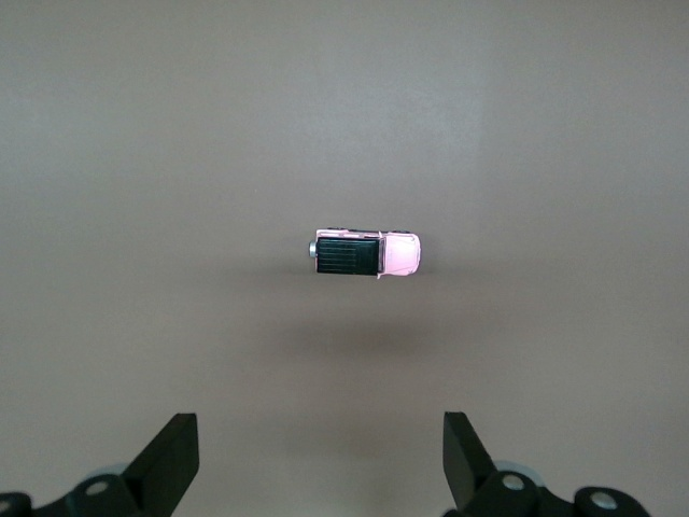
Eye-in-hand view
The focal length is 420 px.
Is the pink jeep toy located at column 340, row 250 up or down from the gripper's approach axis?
Move the gripper up.

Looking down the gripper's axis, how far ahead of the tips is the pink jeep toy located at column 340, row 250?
Looks like 31.6 cm.

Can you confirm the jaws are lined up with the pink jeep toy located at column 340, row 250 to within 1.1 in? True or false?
false

